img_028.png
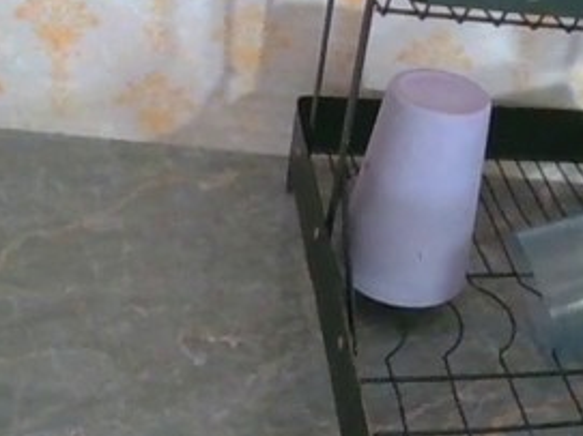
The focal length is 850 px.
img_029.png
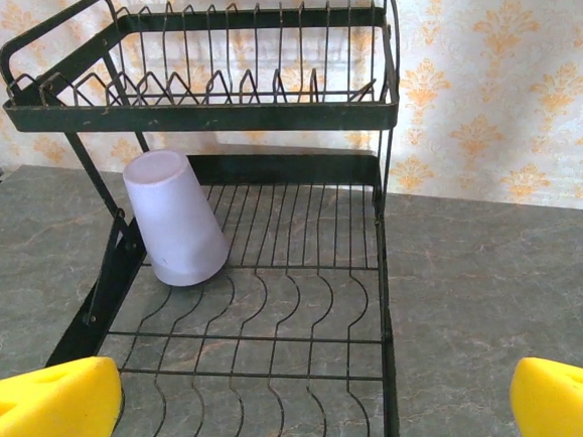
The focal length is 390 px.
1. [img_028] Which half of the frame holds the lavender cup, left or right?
right
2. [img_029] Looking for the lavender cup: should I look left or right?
left
